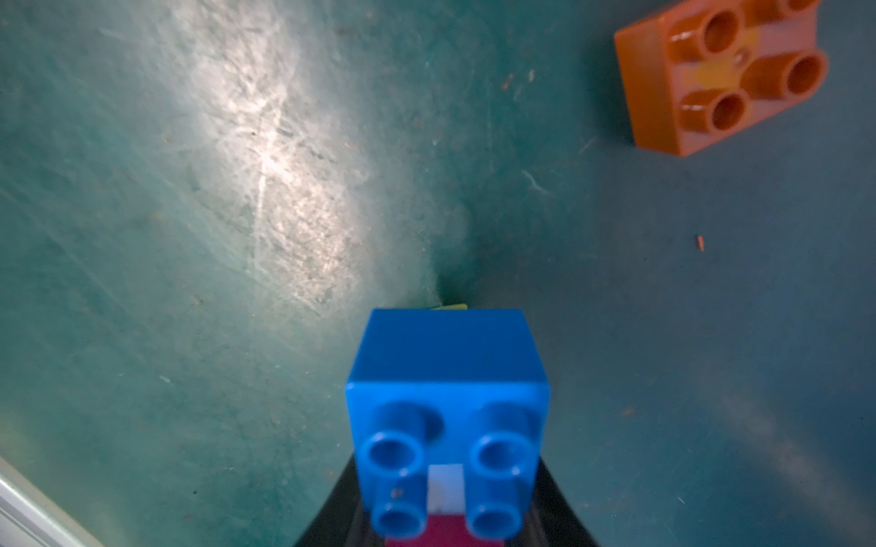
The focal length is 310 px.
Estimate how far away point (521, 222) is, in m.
0.103
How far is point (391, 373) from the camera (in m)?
0.063
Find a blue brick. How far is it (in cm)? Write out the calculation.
Location: (448, 392)
Edges: (351, 424), (543, 424)
Apparent size = 543 - 351 = 192 px
Physical size ≈ 4.0 cm
Distance from the camera = focal length × physical size / apparent size = 310 × 4.0 / 192 = 6.5 cm
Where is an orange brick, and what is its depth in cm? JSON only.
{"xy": [719, 61], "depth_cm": 7.3}
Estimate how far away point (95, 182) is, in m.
0.095
